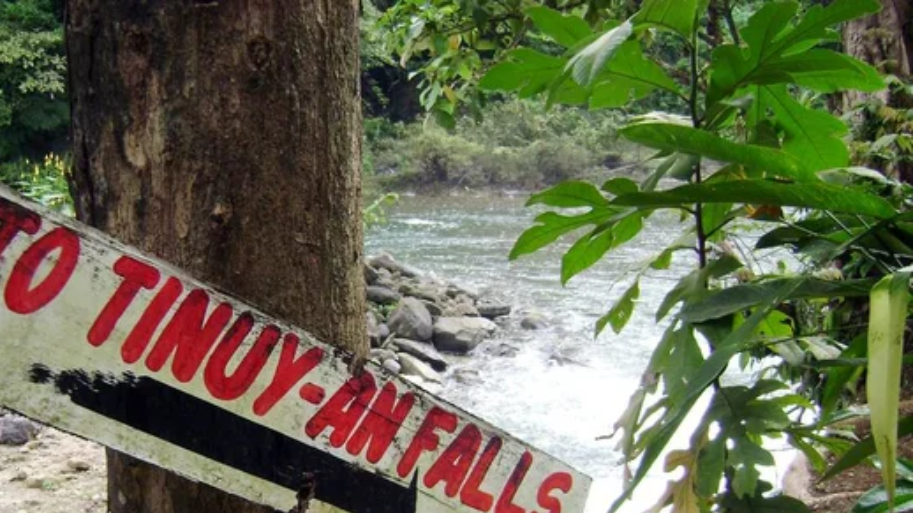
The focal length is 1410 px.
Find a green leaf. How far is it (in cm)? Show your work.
Position in the image: (767, 198)
Edge pixels: (616, 198), (894, 208)
Size in the image = sqrt((894 - 616)^2 + (208 - 198)^2) = 278 px
Actual size: about 33.0 cm
Depth = focal length * actual size / size in the image = 1410 * 33.0 / 278 = 167.4 cm
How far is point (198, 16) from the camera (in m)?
1.678
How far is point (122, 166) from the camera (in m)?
1.724
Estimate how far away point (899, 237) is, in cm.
180.2
